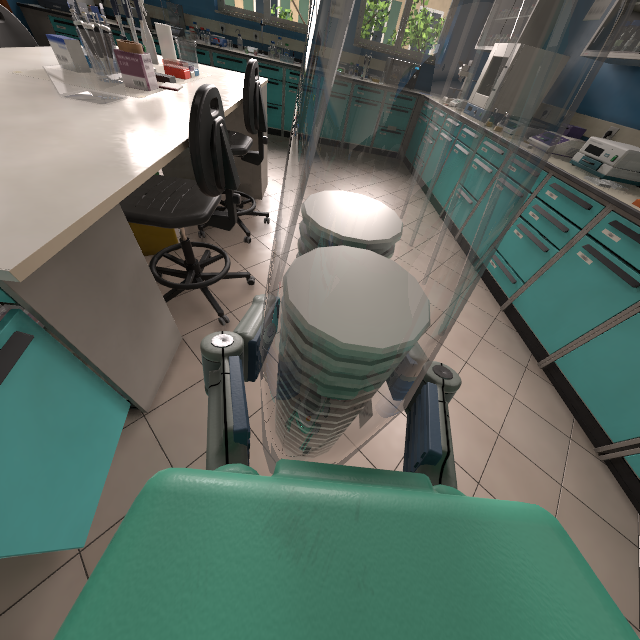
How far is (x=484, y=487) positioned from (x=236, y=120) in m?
3.055

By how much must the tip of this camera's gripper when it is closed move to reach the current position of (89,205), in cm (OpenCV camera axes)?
(-50.0, -25.2, 38.9)

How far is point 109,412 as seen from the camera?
2.827 feet

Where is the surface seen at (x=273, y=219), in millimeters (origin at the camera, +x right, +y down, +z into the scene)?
(-456, -986, 2354)

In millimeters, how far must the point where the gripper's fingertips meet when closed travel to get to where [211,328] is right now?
1456

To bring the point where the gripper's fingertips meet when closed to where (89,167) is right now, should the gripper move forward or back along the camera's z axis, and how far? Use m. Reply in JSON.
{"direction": "forward", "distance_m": 0.495}

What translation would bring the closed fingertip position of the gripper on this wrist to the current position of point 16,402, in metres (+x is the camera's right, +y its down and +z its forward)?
(-0.691, 0.180, 0.416)

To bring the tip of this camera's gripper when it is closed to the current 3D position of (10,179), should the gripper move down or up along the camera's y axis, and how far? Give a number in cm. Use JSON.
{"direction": "up", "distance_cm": 31.8}

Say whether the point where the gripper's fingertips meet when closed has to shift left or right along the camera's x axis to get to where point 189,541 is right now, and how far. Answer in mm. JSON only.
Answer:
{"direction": "left", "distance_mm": 22}

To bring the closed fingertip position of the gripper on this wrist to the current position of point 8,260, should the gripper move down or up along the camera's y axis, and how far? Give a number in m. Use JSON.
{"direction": "up", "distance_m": 0.102}

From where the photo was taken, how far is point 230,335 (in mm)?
91

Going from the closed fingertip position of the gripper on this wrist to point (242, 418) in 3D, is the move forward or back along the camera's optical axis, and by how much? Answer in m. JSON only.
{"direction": "back", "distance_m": 0.063}

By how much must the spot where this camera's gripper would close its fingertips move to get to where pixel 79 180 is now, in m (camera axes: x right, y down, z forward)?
(-0.580, -0.340, 0.447)

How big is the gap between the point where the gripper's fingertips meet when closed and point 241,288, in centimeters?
166.5

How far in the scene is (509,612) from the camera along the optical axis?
0.031m

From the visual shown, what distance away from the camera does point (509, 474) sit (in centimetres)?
115.8

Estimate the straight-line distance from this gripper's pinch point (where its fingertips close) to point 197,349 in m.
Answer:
1.389

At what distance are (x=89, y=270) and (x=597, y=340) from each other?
2.330 meters

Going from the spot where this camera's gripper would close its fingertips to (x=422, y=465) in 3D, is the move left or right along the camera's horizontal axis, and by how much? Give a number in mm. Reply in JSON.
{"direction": "right", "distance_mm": 24}

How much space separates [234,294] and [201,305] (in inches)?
8.58
